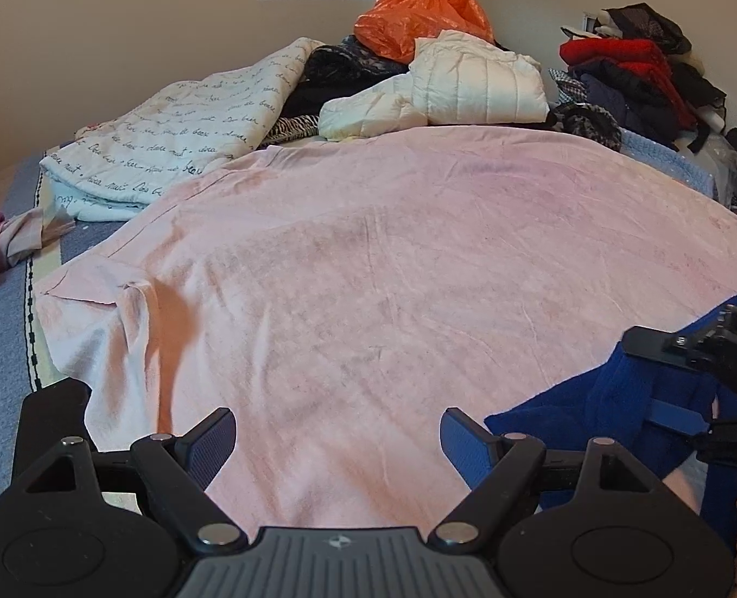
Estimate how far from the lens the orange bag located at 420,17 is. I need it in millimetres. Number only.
861
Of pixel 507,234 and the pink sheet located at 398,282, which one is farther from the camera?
pixel 507,234
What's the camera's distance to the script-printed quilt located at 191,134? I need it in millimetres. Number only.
639
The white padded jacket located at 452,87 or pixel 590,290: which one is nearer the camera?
pixel 590,290
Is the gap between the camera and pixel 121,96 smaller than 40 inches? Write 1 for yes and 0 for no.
0
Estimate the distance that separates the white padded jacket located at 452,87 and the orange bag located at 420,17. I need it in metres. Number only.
0.338
